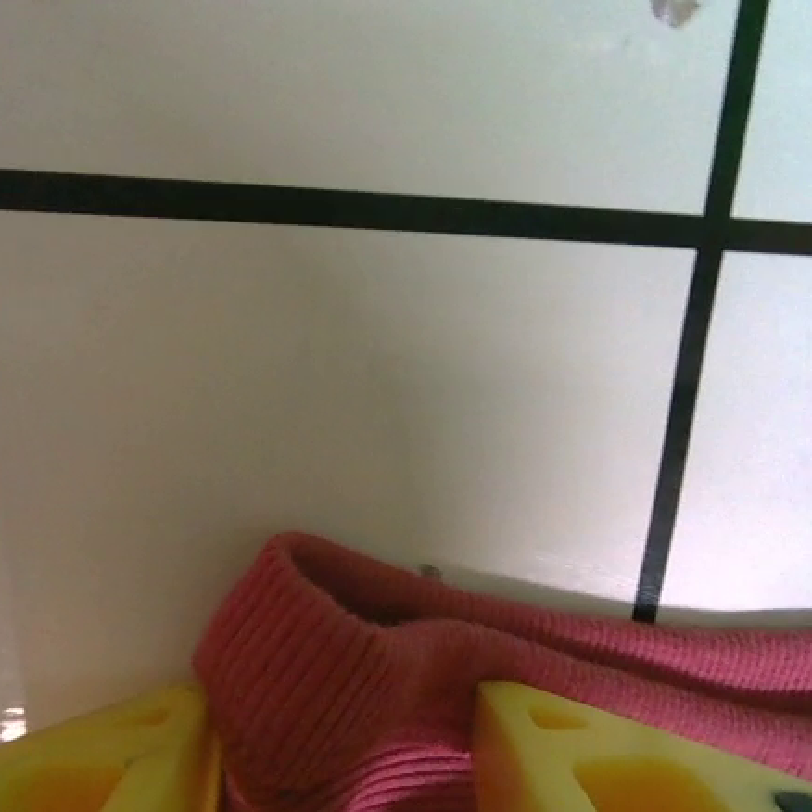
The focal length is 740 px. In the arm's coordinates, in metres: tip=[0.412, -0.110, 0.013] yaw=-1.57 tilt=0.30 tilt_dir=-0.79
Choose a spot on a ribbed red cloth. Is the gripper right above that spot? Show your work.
Ribbed red cloth: at (340, 662)
Where the gripper would land: (350, 716)
Offset right in the picture ≈ -0.003 m
Offset up in the picture ≈ 0.013 m
Picture right, in the arm's axes = (cos(yaw), sin(yaw)) = (cos(-1.57), sin(-1.57)) = (0.001, -1.000)
Picture up, in the arm's axes = (-sin(yaw), cos(yaw)) = (1.000, 0.001)
Move = offset right * picture right + offset up * picture up = -0.003 * (0.001, -1.000) + 0.013 * (1.000, 0.001) = (0.013, 0.003) m
Goal = tip + move = (0.412, -0.110) + (0.013, 0.003) = (0.425, -0.107) m
Length of the move = sqrt(0.013^2 + 0.003^2) = 0.013 m
Lined up (within 0.02 m)? 0.013 < 0.02, so yes
